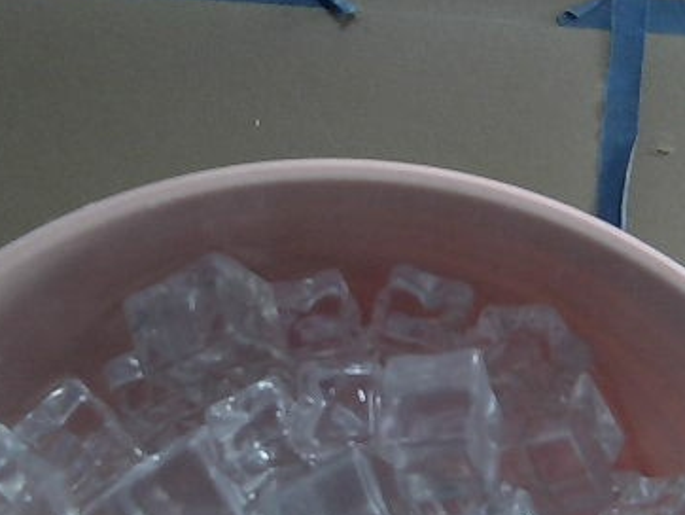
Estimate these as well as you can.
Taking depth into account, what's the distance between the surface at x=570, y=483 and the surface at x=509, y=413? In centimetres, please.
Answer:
~2.0 cm
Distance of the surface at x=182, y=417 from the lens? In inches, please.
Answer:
~7.2 in
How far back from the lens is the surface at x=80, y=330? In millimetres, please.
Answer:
~173 mm
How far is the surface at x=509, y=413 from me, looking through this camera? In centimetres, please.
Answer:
~18.1 cm
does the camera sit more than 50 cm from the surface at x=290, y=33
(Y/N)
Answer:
N
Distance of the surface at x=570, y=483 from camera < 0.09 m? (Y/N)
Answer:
N
